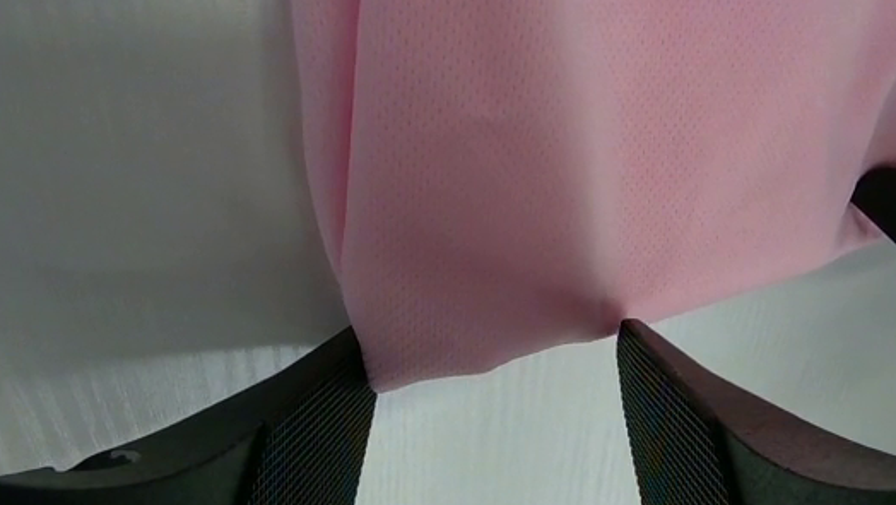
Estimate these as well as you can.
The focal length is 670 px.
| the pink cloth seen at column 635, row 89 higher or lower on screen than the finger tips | higher |
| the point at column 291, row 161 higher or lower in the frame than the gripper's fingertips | higher |
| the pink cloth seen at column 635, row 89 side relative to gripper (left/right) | right |
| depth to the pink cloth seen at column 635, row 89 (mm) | 136 |
